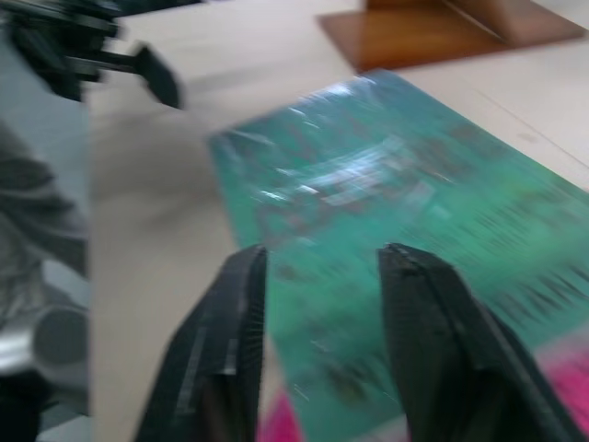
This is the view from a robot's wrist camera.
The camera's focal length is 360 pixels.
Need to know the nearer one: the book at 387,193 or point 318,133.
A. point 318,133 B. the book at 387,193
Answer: B
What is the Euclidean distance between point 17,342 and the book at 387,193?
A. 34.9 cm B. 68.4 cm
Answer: A
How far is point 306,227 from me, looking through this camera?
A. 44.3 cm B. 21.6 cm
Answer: B
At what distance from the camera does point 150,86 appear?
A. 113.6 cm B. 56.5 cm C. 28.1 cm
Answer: C
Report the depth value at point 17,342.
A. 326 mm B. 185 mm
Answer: A
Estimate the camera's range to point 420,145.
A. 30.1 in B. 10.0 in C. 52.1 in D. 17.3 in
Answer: B
